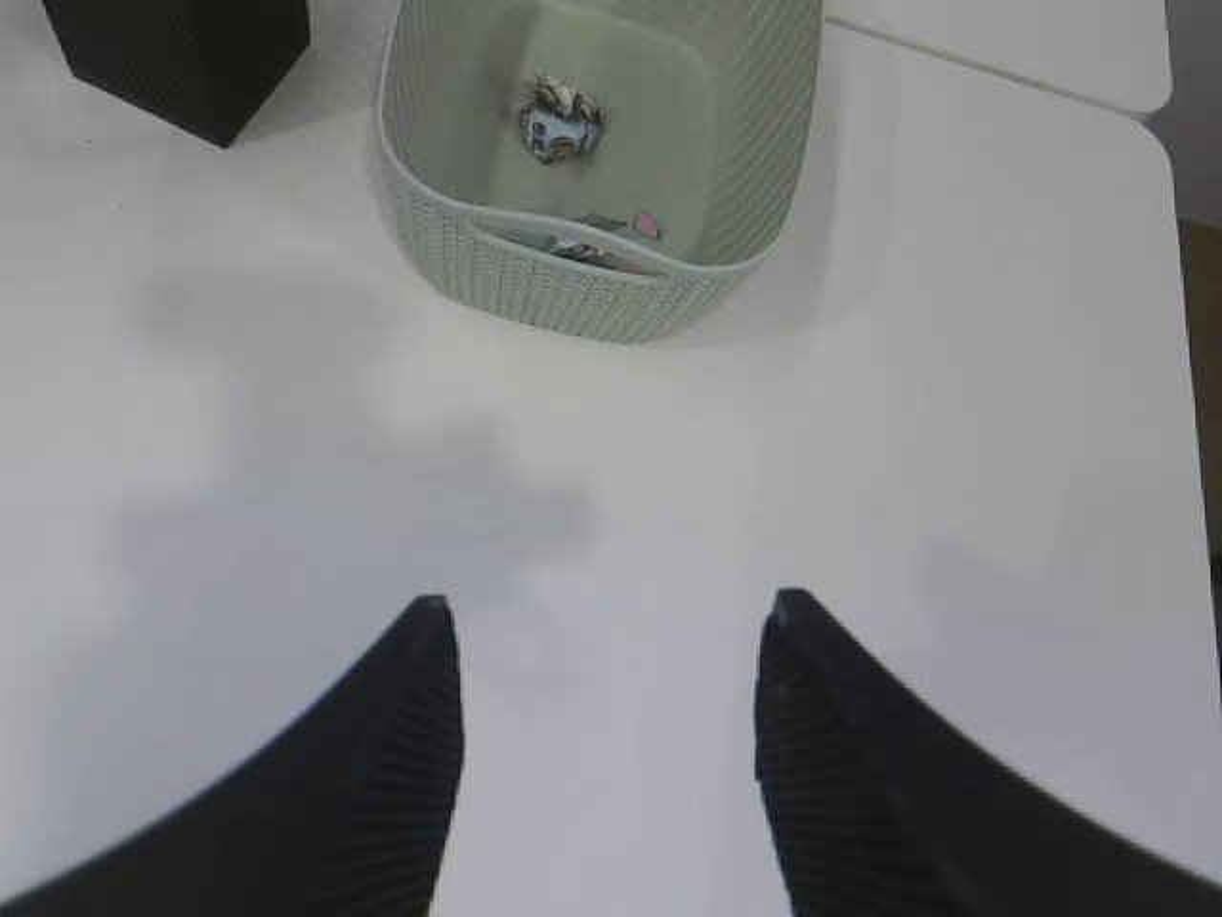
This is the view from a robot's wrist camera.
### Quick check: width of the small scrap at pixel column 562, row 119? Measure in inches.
1.4 in

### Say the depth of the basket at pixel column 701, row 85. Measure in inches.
18.2 in

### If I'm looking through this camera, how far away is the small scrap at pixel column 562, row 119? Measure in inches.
16.6 in

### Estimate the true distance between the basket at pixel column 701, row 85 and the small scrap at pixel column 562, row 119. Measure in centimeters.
8.3 cm

